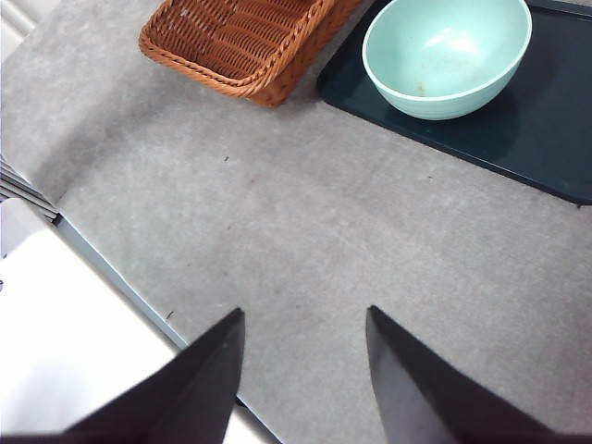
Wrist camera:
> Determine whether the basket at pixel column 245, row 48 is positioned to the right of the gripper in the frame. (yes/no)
no
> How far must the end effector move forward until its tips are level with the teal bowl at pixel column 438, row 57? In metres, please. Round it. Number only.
0.29
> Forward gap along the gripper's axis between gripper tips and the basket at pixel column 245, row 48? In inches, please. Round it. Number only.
15
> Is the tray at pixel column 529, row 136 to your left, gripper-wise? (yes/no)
no
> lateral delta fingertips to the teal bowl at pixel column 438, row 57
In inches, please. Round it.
right by 5
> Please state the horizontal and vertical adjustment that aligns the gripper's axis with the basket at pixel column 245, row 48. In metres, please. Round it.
left by 0.06 / up by 0.08
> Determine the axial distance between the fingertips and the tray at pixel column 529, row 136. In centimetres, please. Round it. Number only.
21
